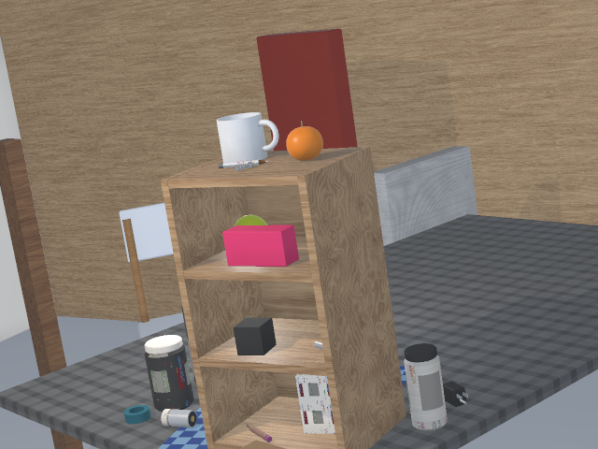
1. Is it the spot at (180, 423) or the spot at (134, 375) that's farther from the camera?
I'd go with the spot at (134, 375).
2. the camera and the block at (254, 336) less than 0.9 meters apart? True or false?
False.
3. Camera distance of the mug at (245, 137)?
It's about 2.02 meters away.
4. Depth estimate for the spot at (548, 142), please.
That's 4.18 meters.
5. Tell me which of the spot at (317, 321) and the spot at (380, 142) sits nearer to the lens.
Pretty sure it's the spot at (317, 321).
